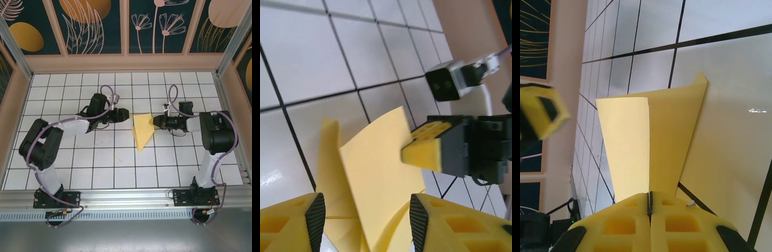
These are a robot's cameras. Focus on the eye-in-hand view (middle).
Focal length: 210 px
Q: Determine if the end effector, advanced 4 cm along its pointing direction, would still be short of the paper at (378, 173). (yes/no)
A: Yes.
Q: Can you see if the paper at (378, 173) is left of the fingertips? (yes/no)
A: No.
